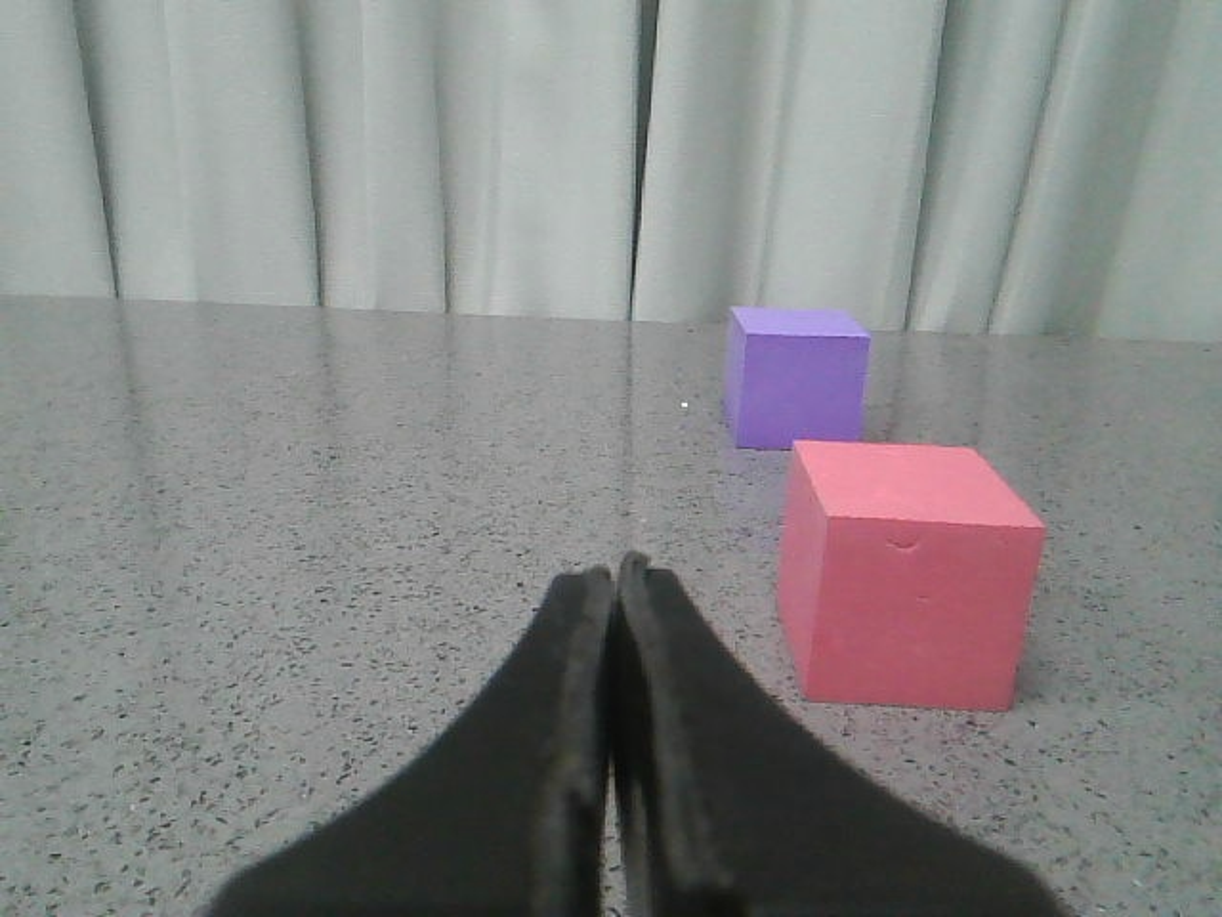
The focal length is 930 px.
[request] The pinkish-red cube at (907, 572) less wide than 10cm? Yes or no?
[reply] Yes
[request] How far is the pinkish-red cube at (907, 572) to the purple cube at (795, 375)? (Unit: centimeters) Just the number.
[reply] 20.7
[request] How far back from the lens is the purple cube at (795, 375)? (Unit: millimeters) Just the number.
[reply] 458
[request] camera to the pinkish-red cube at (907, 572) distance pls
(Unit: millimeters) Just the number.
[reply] 261
